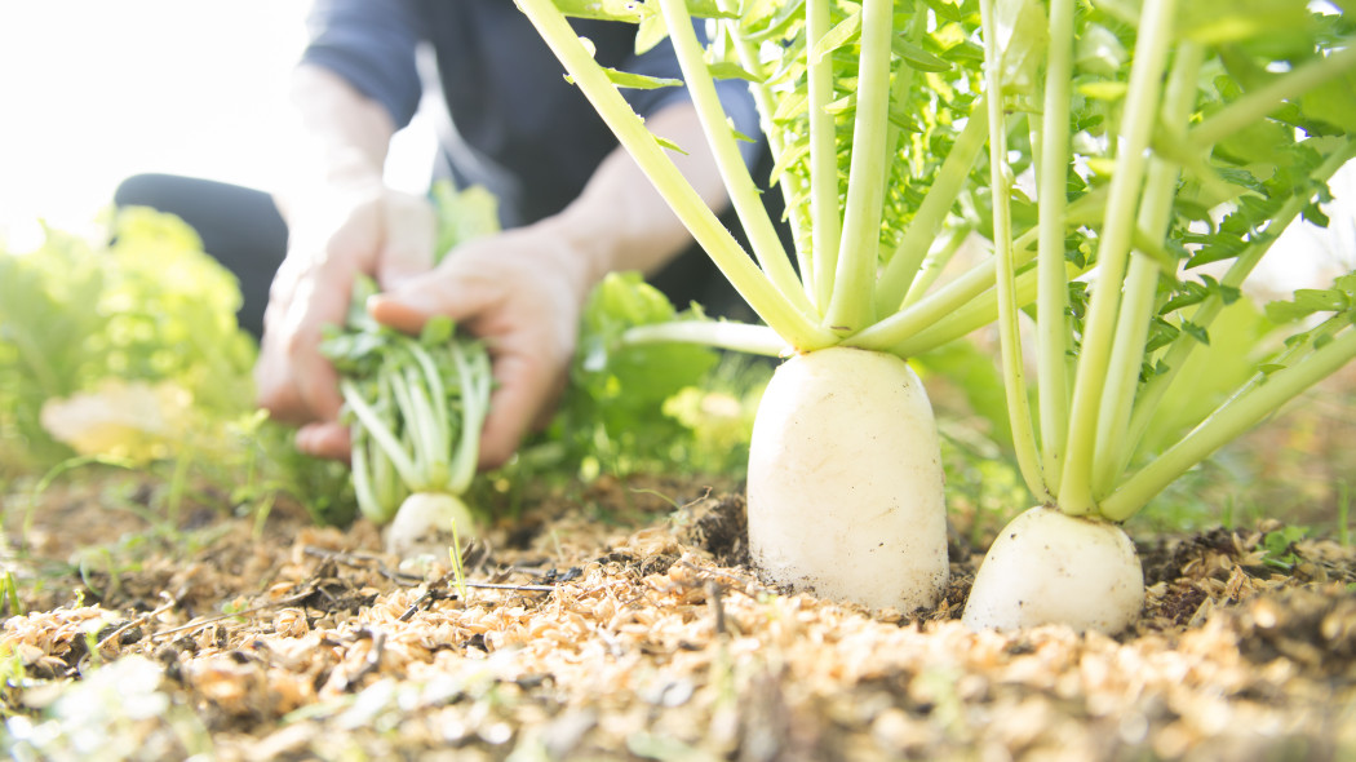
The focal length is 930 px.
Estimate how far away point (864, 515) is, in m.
0.394
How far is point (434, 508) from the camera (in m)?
0.549
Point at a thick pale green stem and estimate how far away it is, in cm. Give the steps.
Location: (1142, 283)
Endpoints: (1097, 495), (1191, 44)
Apparent size = sqrt((1191 - 1097)^2 + (495 - 44)^2) = 461 px
Physical size: about 17.1 cm
Distance = focal length * physical size / apparent size = 930 * 17.1 / 461 = 34.5 cm
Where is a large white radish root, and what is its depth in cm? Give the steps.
Location: (849, 483)
Endpoints: (824, 350), (871, 605)
Apparent size = sqrt((871 - 824)^2 + (605 - 350)^2) = 259 px
Physical size: about 11.1 cm
Distance = focal length * physical size / apparent size = 930 * 11.1 / 259 = 39.9 cm
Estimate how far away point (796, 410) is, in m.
0.401
